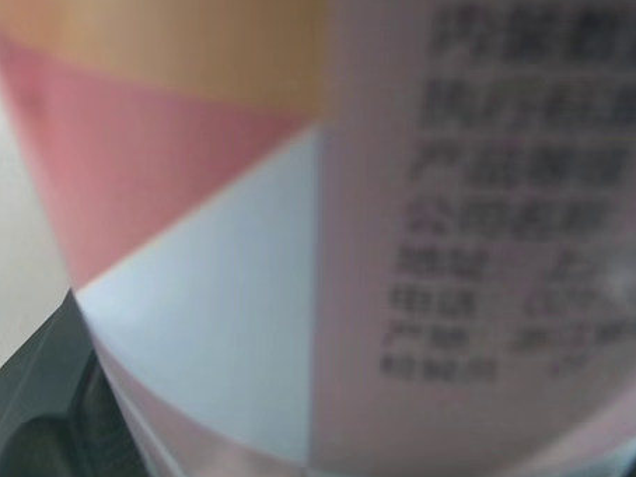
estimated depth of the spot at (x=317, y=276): 4.7 centimeters
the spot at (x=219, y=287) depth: 5.0 centimeters
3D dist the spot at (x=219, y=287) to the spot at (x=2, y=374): 3.3 centimeters
